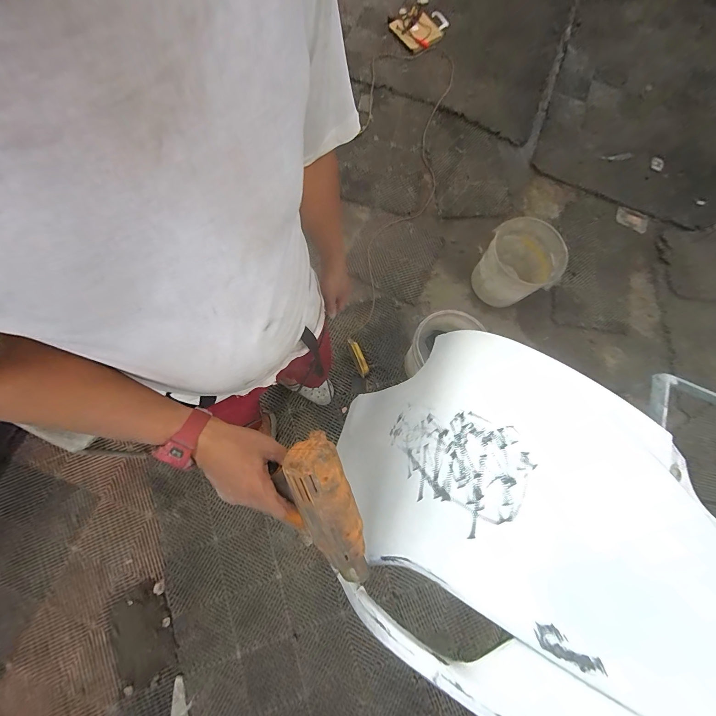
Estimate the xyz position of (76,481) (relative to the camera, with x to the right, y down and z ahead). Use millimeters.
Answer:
(-1139, 501, 1307)

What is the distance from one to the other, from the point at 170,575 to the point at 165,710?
427 millimetres

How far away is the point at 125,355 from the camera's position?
11.86 inches

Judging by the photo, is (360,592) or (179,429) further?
(360,592)

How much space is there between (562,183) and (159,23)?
7.210 ft

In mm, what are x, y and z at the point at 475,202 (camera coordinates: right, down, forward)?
(629, -836, 1730)

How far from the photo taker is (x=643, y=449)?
17.79 inches

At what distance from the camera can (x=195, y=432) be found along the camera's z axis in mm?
403

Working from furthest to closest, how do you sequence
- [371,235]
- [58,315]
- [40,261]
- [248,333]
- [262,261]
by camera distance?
[371,235], [248,333], [262,261], [58,315], [40,261]

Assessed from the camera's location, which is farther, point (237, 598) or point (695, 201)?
point (695, 201)

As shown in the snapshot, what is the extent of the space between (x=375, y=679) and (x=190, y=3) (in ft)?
5.67

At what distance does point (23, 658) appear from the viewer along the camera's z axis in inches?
46.31

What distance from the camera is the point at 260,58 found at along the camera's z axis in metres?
0.20

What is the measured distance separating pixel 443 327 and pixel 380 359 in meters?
0.35

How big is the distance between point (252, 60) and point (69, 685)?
193.5cm

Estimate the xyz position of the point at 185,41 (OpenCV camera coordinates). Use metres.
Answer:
(-0.090, -0.165, 0.168)

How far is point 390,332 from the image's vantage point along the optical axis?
152.4 cm

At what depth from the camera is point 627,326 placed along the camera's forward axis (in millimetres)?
1613

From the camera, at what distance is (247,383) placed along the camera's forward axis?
1.541 ft

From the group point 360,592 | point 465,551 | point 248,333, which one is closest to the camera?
point 248,333

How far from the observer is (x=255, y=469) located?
40.9cm

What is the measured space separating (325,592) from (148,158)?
1.49 metres

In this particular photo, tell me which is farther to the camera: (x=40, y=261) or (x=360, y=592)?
(x=360, y=592)
